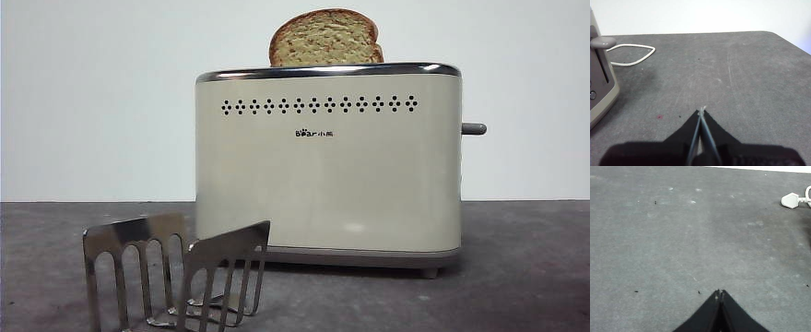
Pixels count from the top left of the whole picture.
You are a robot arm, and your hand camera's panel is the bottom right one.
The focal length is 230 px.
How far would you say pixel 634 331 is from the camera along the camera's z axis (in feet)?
0.752

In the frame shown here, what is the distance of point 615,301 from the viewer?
259 mm

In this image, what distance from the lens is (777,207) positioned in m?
0.487

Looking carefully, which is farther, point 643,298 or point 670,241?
point 670,241

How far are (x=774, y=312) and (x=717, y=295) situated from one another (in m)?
0.162

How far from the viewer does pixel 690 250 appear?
34.3 cm

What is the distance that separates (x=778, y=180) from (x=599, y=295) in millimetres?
558

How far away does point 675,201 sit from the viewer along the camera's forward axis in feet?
1.572

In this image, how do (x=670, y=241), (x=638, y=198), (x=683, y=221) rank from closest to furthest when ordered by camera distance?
(x=670, y=241) → (x=683, y=221) → (x=638, y=198)

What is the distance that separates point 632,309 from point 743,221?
0.259 m

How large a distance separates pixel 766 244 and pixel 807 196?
264mm

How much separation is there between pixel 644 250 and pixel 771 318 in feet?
0.650

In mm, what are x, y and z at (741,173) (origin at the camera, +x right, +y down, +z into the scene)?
(121, -224, 668)

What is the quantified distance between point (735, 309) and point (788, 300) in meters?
0.194

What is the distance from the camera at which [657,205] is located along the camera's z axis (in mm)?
458

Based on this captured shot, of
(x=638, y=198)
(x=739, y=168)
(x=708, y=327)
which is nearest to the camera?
(x=708, y=327)

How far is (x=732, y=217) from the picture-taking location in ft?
1.436

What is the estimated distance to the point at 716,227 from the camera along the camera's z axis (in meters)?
0.401

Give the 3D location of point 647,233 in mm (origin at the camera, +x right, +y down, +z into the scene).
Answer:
(-84, -24, 372)

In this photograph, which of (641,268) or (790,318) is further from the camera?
(641,268)

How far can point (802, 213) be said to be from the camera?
0.474 m

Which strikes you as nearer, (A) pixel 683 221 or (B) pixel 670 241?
(B) pixel 670 241

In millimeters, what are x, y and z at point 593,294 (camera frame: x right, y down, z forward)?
(-119, 51, 265)
